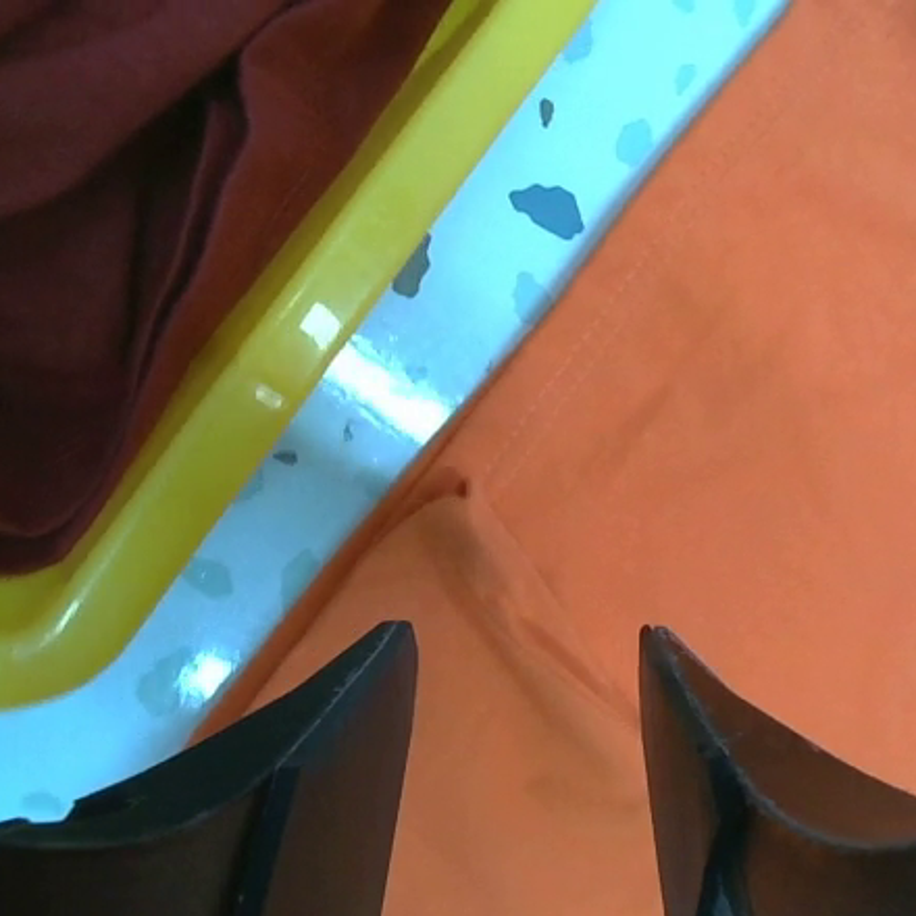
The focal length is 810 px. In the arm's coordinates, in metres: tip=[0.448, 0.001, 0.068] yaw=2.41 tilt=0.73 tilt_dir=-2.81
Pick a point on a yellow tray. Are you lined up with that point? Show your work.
Yellow tray: pixel (263, 377)
Where the gripper would land, going straight down: (440, 560)
Gap right in the image ≈ -0.041 m
Gap up in the image ≈ 0.049 m
Image right, in the arm's axes = (cos(yaw), sin(yaw)) = (cos(2.41), sin(2.41)) = (-0.744, 0.668)
Image up, in the arm's axes = (-sin(yaw), cos(yaw)) = (-0.668, -0.744)
Move = gap right × image right + gap up × image up = -0.041 × (-0.744, 0.668) + 0.049 × (-0.668, -0.744) = (-0.002, -0.064) m
Target = tip + move = (0.448, 0.001) + (-0.002, -0.064) = (0.446, -0.063) m
Distance to move = √((-0.002)² + (-0.064)²) = 0.064 m
Lined up (within 0.02 m)? 0.064 ≥ 0.02, so no
